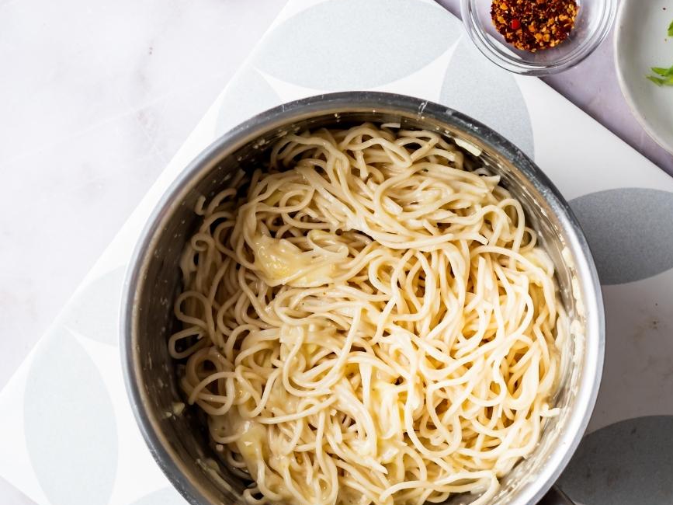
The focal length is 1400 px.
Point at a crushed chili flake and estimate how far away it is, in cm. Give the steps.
Position in the image: (534, 11)
Edge pixels: (491, 18), (577, 4)
Size in the image = √((577 - 491)² + (18 - 4)²) = 87 px
Physical size ≈ 3.7 cm
Depth = focal length × physical size / size in the image = 1400 × 3.7 / 87 = 59.5 cm
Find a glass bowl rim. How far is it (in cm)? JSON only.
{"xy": [574, 46], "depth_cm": 58.9}
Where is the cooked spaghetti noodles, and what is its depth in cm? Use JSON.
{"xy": [369, 326], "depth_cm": 54.0}
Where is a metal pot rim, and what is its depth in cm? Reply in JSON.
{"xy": [382, 112], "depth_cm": 51.4}
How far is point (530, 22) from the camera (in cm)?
58.6
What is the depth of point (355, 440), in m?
0.536
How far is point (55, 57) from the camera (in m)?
0.612
